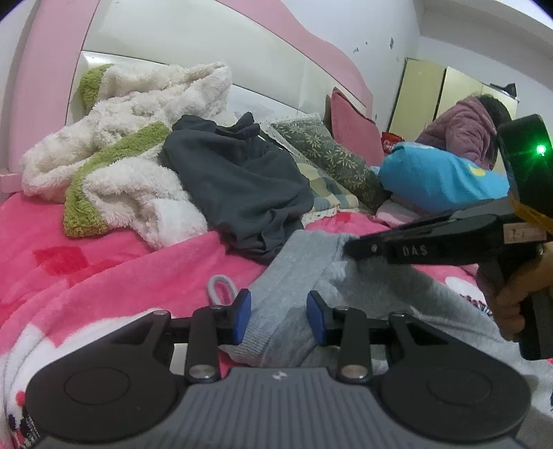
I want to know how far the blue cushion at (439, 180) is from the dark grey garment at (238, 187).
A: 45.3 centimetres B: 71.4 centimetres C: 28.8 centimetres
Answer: A
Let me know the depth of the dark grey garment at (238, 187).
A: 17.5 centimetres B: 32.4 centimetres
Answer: B
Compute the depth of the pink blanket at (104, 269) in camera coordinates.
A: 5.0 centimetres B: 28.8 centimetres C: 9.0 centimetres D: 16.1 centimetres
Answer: D
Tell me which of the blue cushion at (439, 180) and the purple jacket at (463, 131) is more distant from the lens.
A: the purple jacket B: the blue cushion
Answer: A
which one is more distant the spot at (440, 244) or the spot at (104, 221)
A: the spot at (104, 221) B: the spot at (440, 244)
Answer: A
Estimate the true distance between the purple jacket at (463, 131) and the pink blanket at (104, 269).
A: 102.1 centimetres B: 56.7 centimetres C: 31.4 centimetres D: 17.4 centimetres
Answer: A
